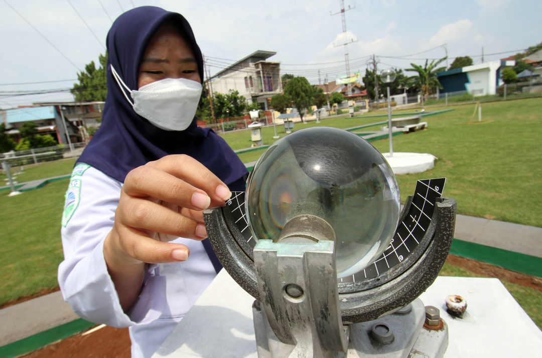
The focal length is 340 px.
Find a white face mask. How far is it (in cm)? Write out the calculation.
Pixel: (165, 101)
Opposite edges: (121, 89), (196, 108)
Apparent size = √((196 - 121)² + (108 - 89)²) = 77 px
True size ≈ 14.9 cm
Depth = focal length · true size / apparent size = 340 · 14.9 / 77 = 65.8 cm
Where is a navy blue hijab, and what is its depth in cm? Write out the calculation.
Pixel: (134, 129)
Opposite edges: (116, 19), (206, 240)
Apparent size = √((206 - 116)² + (240 - 19)²) = 239 px
True size ≈ 45.9 cm
Depth = focal length · true size / apparent size = 340 · 45.9 / 239 = 65.3 cm
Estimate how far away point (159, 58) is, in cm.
62.2
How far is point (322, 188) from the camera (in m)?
0.339
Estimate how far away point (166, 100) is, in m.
0.644
